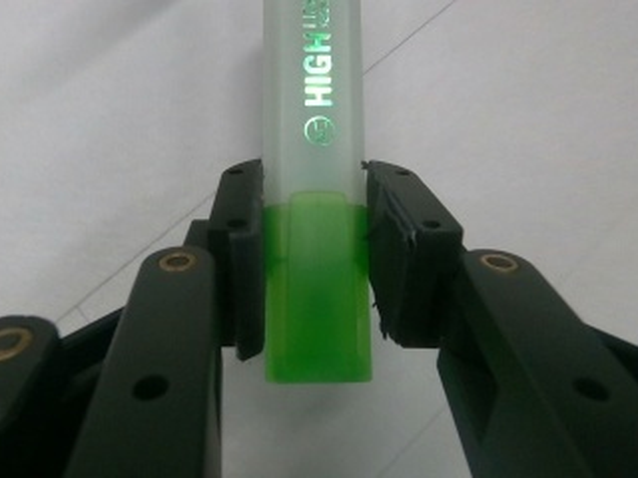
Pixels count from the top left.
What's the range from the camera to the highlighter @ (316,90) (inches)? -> About 3.9 inches from the camera.
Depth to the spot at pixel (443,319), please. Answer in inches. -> 3.4 inches or so.
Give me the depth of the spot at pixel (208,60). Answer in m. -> I'd estimate 0.139 metres.
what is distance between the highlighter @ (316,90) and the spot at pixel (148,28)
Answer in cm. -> I get 7.7 centimetres.
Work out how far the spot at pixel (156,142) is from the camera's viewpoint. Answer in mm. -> That's 131 millimetres.
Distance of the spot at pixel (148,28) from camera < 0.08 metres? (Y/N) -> N
